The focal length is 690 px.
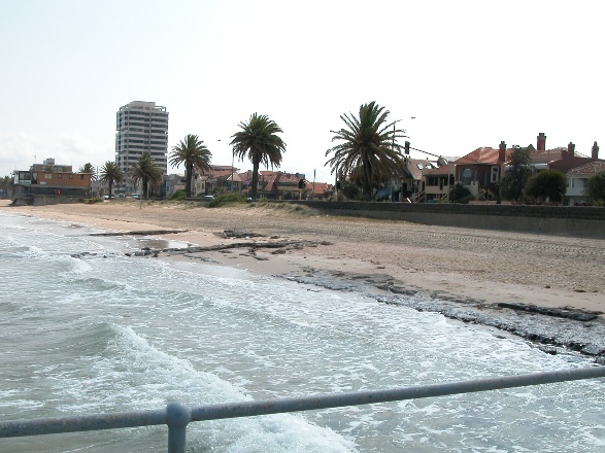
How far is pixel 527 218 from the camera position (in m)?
34.9

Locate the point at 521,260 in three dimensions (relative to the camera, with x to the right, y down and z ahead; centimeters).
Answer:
(701, 112, 2264)

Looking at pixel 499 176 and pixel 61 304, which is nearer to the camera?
pixel 61 304

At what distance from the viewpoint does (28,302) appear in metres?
14.6

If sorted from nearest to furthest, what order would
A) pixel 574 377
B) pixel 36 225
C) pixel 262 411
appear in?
pixel 262 411 → pixel 574 377 → pixel 36 225

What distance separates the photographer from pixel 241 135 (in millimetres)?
65767

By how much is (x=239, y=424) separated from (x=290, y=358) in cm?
297

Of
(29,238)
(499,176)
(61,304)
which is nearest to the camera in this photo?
(61,304)

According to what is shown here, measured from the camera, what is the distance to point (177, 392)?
7.88m

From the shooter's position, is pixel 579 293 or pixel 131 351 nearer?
pixel 131 351

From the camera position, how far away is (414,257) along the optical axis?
24.1 metres

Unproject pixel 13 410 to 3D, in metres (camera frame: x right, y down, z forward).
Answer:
(-3.12, 1.99, 7.20)

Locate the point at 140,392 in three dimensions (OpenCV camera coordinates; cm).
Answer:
(-191, 196, 797)

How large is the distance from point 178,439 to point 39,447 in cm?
505

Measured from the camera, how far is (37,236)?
38.9 metres

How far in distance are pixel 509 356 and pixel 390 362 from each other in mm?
1748

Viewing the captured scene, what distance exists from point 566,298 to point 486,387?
13705 mm

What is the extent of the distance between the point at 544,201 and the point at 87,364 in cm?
6340

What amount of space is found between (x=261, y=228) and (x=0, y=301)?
2649cm

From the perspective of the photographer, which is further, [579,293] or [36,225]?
[36,225]

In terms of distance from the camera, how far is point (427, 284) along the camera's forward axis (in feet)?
57.7

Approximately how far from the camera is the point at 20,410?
720 centimetres

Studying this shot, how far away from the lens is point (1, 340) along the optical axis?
10775 mm
